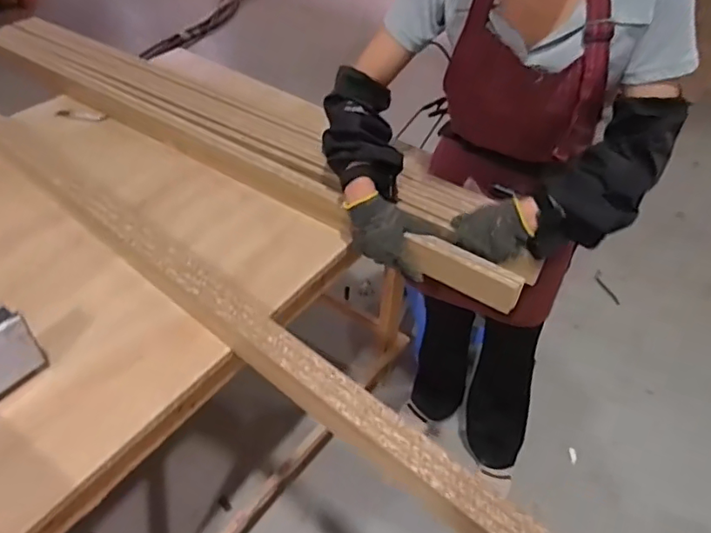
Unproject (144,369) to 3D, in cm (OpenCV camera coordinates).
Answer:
(-29.5, 14.3, 76.3)

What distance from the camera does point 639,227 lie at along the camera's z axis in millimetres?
2060

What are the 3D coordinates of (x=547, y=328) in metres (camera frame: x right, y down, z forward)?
(0.675, 0.217, 1.945)

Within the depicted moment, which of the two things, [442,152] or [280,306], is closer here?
[280,306]

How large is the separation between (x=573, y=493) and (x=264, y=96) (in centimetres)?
126.5

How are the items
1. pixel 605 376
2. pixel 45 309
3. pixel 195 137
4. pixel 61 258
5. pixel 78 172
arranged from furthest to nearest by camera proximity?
pixel 605 376, pixel 195 137, pixel 78 172, pixel 61 258, pixel 45 309

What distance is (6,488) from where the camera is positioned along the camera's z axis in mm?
636

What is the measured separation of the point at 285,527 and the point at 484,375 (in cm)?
61.2

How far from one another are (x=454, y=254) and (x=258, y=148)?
457 mm

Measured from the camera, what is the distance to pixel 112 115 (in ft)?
3.913

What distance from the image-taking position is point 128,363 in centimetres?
76.3

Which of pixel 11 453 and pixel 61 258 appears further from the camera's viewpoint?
pixel 61 258

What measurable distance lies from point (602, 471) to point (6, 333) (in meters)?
1.409

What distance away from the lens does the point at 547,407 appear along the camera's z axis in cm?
160.0

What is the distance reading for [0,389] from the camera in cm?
67.6

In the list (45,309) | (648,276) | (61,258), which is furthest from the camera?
(648,276)

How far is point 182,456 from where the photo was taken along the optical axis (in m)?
1.382

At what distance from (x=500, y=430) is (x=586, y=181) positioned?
0.812 metres

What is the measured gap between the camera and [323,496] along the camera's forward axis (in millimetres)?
1345

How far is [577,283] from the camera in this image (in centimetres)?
203.9

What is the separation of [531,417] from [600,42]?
112.5 cm

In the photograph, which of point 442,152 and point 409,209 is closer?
point 409,209

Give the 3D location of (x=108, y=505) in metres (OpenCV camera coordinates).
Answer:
(-0.591, 0.572, 1.306)
